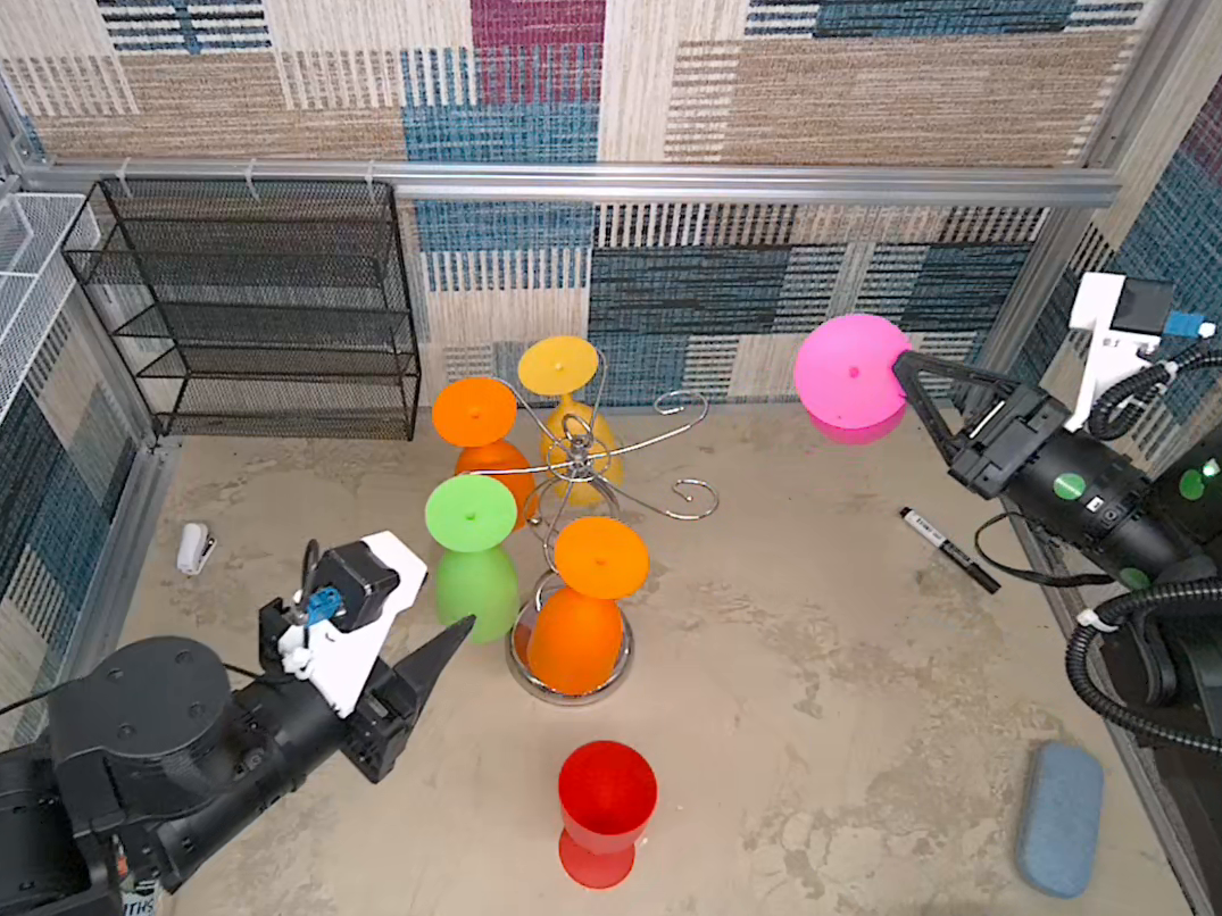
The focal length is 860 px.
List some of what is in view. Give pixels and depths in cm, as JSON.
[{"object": "red wine glass", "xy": [608, 790], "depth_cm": 76.0}, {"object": "front orange wine glass", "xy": [575, 643], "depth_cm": 73.0}, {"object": "chrome wine glass rack", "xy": [604, 693], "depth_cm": 96.0}, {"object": "small white stapler", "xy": [196, 538], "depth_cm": 105.6}, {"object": "black wire mesh shelf", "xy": [242, 308], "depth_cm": 112.6}, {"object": "blue grey glasses case", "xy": [1061, 812], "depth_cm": 84.4}]
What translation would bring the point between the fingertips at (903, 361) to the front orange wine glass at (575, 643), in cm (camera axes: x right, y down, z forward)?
-20.6, 21.3, 16.5
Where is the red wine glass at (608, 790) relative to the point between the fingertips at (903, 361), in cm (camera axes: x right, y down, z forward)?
-17.5, 34.7, 19.5
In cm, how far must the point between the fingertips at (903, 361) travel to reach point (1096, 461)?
12.7
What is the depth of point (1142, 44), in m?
0.88
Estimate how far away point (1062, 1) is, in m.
0.85
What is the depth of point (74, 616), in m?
1.08
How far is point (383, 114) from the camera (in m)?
0.93
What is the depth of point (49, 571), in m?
1.02
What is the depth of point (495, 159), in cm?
97.8
